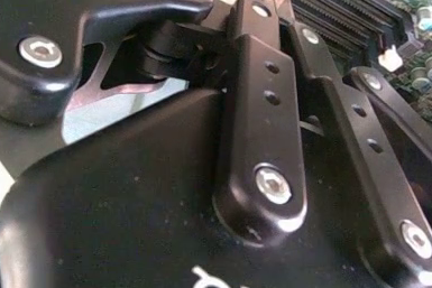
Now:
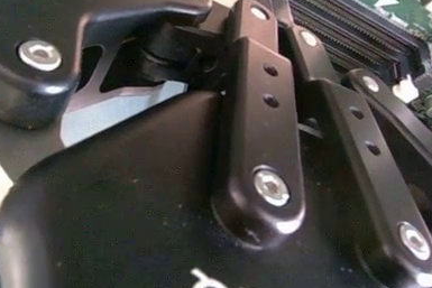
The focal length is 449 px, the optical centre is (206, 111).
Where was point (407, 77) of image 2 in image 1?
[392, 47]
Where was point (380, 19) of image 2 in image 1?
out of view
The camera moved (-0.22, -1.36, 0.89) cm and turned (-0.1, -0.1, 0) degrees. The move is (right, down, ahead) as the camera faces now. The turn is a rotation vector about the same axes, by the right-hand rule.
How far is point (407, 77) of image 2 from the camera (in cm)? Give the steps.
Same point in image 1: (392, 47)
Lens distortion: small
With the camera's turn undone = (392, 47) rotated by (0.1, 0.1, 0) degrees = (393, 46)
Parallax in y = 46 - 77 = -31 px
Pixels from centre = 46 - 111 = -65 px
Depth = (focal length · move down - pixels from centre · move ahead) / parallax = (449 · (-1.36) - (-65) · 0.89) / (-31) = (-610.64 - (-57.85)) / (-31) = -552.79 / (-31) = 17.8 cm
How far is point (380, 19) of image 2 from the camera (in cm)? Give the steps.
Same point in image 1: out of view, so can't triangulate
Depth ≈ 17.5 cm
